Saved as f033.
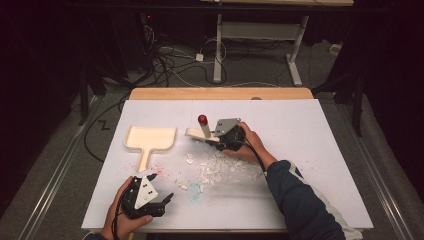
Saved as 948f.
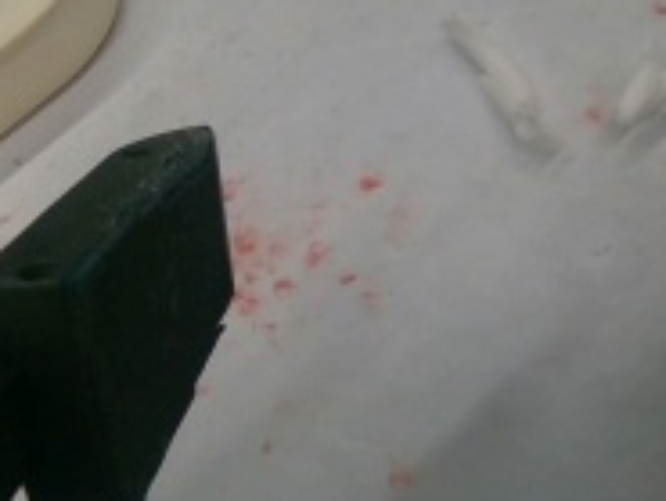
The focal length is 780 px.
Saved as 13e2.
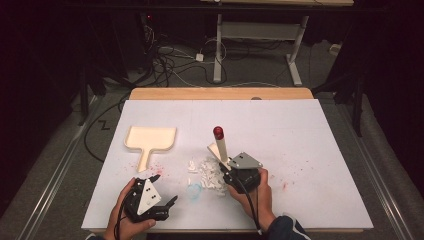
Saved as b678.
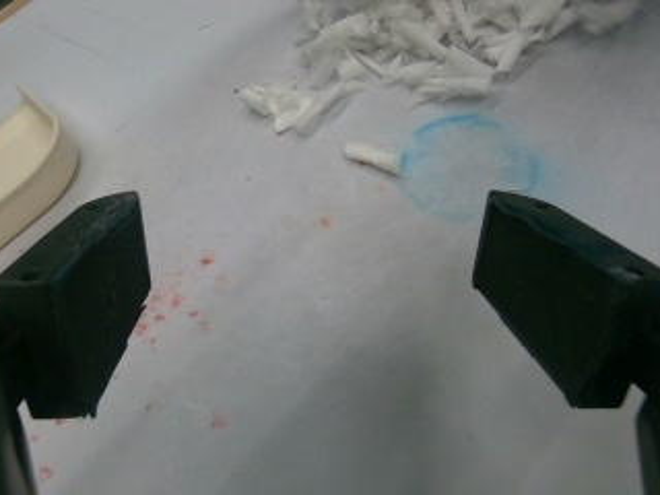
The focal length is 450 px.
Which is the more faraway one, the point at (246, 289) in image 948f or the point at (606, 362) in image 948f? The point at (246, 289) in image 948f is further away.
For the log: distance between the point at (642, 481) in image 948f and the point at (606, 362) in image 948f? Roughly 0.8 inches.
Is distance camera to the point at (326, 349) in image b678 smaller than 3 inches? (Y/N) N
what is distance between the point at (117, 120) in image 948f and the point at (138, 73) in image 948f Around 0.6 inches, point to point.
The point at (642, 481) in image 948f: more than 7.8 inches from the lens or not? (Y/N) N
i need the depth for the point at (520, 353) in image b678 It's about 4.9 inches away.
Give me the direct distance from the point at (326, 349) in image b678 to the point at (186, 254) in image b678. The distance is about 2.6 inches.
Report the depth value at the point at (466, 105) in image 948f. That's 6.1 inches.
